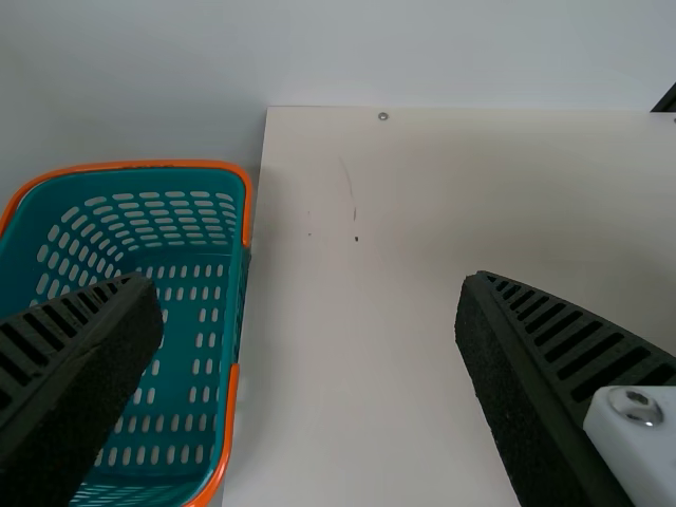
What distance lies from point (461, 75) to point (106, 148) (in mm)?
587

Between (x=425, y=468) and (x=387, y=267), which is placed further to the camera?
(x=387, y=267)

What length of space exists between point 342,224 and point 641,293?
0.36 meters

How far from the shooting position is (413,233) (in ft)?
1.71

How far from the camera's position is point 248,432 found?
1.354ft

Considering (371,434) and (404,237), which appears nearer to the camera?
(371,434)

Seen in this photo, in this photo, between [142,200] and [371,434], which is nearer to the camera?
[371,434]

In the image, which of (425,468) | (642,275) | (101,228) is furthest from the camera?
(101,228)

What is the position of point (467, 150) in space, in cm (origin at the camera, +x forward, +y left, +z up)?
(58.4, -18.4, 13.7)

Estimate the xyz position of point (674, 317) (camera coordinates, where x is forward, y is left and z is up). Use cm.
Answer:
(46.7, -38.5, -8.1)

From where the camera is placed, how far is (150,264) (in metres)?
0.67

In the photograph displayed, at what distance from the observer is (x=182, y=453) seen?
499 mm

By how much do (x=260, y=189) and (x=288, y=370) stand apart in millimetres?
243

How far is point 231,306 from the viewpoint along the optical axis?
0.40 metres

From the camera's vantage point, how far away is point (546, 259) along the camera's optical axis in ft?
1.65

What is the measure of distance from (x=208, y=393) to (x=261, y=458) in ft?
0.56

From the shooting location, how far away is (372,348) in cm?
45.3

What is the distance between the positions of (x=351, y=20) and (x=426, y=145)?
0.19 metres

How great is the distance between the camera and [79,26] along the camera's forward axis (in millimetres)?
507

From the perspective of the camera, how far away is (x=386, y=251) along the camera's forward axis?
50.9 cm

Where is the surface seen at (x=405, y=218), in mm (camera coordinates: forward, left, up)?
(532, -86, 37)

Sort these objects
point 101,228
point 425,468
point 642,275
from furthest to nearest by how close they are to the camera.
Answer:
1. point 101,228
2. point 642,275
3. point 425,468

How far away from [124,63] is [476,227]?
520 millimetres
